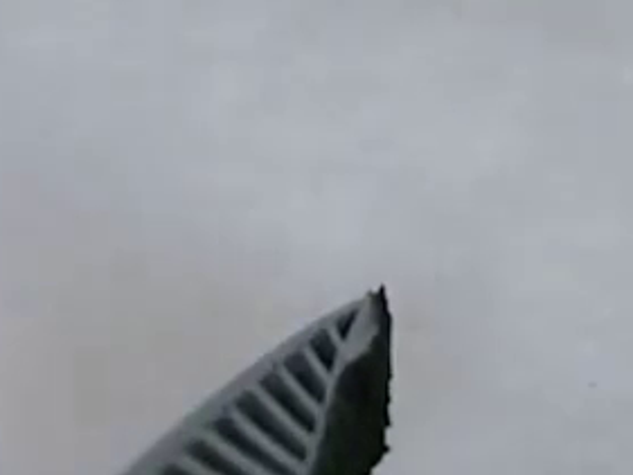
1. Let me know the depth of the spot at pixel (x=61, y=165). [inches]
The depth of the spot at pixel (x=61, y=165) is 8.5 inches.
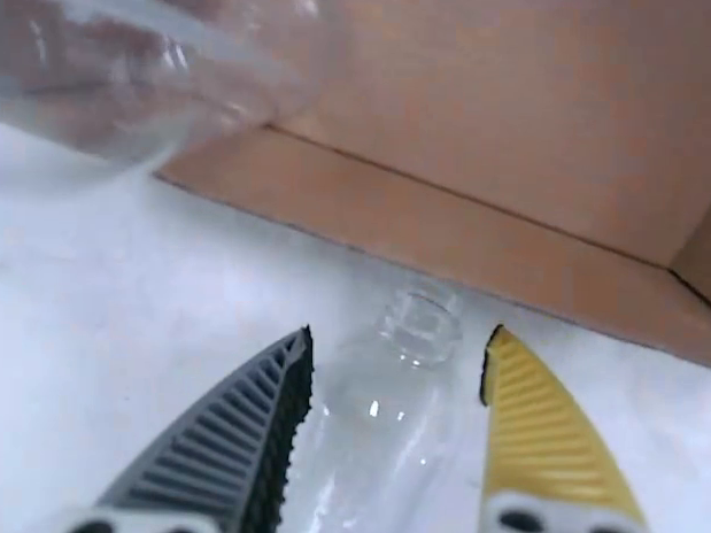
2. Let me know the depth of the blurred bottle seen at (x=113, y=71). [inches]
The depth of the blurred bottle seen at (x=113, y=71) is 5.0 inches.
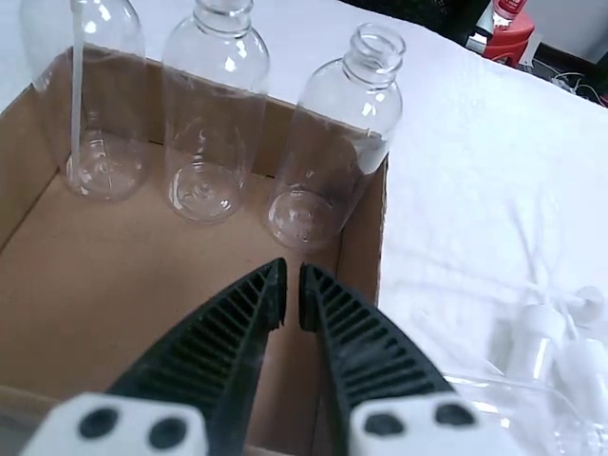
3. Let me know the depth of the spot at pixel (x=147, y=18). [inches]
The depth of the spot at pixel (x=147, y=18) is 13.1 inches.
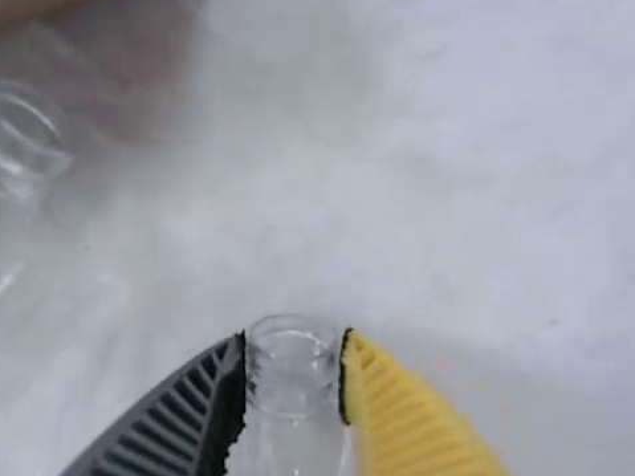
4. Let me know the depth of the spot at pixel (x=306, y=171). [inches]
The depth of the spot at pixel (x=306, y=171) is 5.1 inches.
